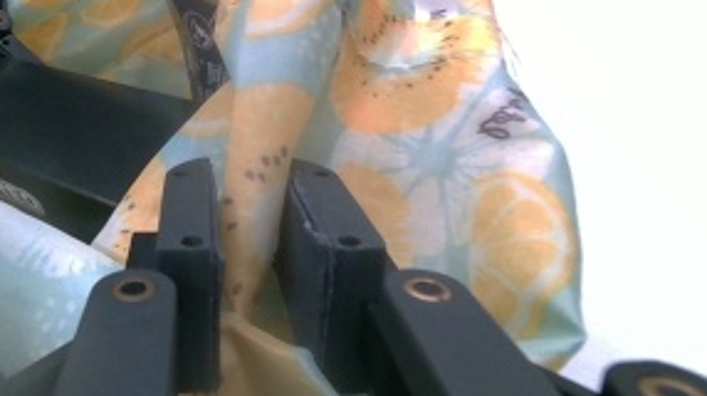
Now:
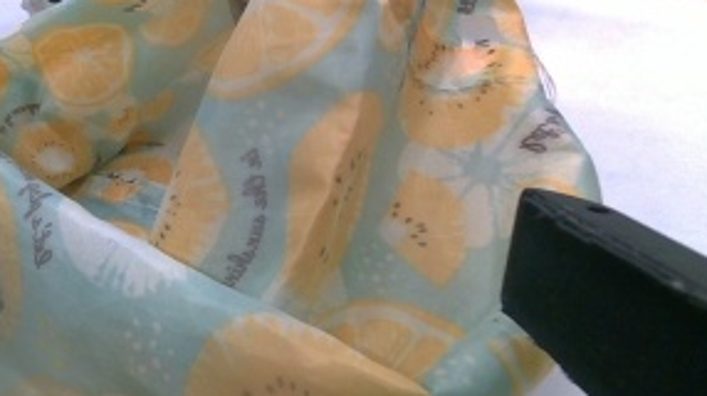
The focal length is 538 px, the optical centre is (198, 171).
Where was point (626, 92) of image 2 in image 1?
[593, 65]
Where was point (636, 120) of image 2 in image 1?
[602, 95]
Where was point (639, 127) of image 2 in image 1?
[604, 103]
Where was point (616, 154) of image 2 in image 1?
[580, 133]
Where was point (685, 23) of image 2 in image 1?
out of view
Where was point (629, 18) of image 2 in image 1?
out of view
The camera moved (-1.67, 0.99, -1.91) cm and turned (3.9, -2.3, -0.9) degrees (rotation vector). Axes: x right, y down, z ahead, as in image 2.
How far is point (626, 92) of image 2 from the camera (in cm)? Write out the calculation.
Match in image 1: (593, 65)
Lens distortion: small
Without the rotation = (593, 65) rotated by (-3.9, 2.3, 0.9) degrees = (624, 106)
Disparity in y = 106 - 92 = 14 px
Pixels from centre = 106 - 171 = -65 px
Depth = (focal length * move down - pixels from centre * move ahead) / disparity = (538 * 0.99 - (-65) * (-1.91)) / 14 = (532.62 - 124.15) / 14 = 408.47 / 14 = 29.2 cm
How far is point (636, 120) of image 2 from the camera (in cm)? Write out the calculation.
Match in image 1: (602, 95)
Lens distortion: small
Without the rotation = (602, 95) rotated by (-3.9, 2.3, 0.9) degrees = (635, 137)
Disparity in y = 137 - 120 = 17 px
Pixels from centre = 137 - 171 = -34 px
Depth = (focal length * move down - pixels from centre * move ahead) / disparity = (538 * 0.99 - (-34) * (-1.91)) / 17 = (532.62 - 64.94) / 17 = 467.68 / 17 = 27.5 cm
